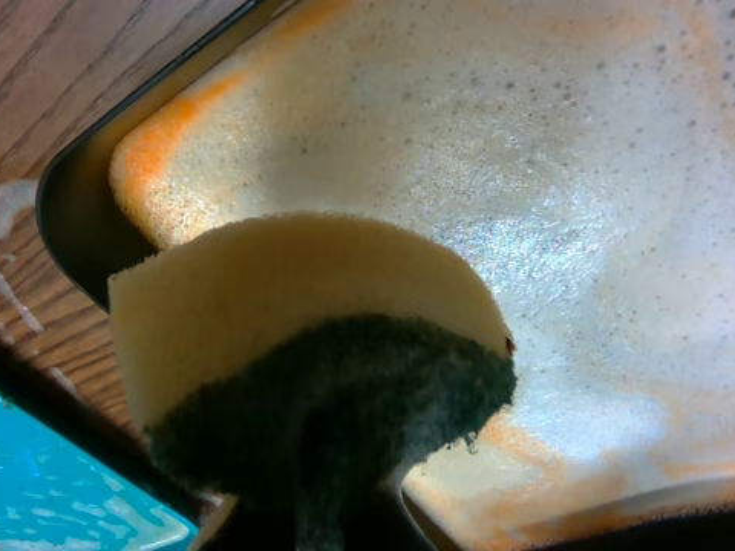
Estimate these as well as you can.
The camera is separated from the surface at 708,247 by 15.5 cm.
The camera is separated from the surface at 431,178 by 13.8 cm.
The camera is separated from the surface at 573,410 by 19.7 cm.
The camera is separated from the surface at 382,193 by 14.0 cm.
